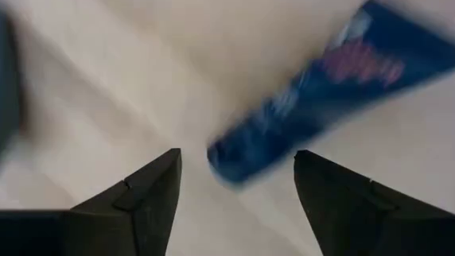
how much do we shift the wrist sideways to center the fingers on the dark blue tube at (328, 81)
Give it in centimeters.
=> 3.4 centimeters right
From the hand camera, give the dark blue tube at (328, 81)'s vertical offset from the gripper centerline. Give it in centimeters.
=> 3.4 centimeters up
